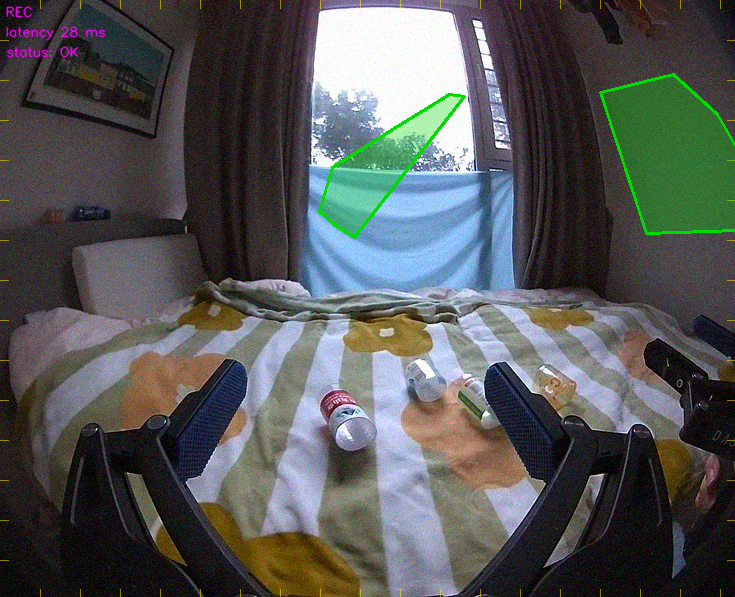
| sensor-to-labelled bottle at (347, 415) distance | 36.9 centimetres |
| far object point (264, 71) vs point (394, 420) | point (264, 71) |
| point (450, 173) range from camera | 130.1 centimetres |
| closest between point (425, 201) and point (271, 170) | point (271, 170) |
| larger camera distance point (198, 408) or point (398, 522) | point (398, 522) |
